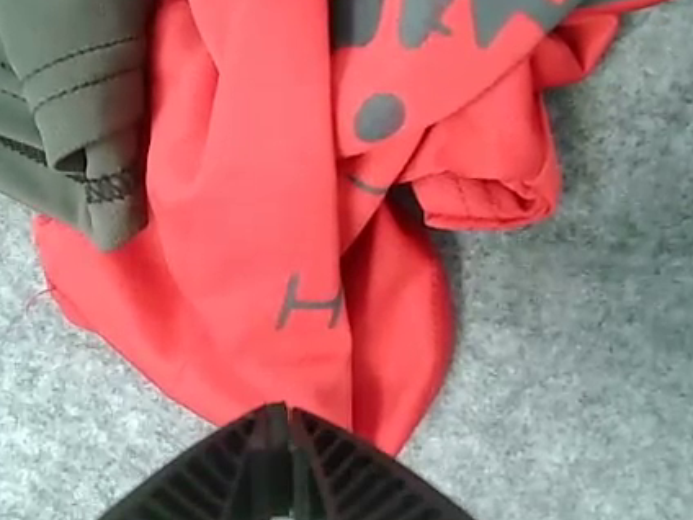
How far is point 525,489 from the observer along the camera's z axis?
211 millimetres

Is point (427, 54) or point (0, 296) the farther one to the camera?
point (0, 296)

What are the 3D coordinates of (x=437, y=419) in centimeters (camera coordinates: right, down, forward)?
(2.6, 4.6, 21.2)

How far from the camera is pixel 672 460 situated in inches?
8.06

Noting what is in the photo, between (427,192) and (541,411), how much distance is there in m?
0.075

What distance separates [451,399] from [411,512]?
0.114 m

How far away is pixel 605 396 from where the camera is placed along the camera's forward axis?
20.6cm

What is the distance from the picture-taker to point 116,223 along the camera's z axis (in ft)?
0.571

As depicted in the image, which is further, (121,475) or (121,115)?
(121,475)

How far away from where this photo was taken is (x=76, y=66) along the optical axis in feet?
0.514

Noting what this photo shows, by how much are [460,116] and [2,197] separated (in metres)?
0.144

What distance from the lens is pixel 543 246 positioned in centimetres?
20.4

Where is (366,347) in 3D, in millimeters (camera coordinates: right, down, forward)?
(5, 23, 191)

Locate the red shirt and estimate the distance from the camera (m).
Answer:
[301, 149], 0.145 m

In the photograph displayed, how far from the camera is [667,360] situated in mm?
203

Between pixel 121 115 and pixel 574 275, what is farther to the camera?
pixel 574 275

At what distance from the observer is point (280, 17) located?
143 mm

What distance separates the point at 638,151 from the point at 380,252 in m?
0.075
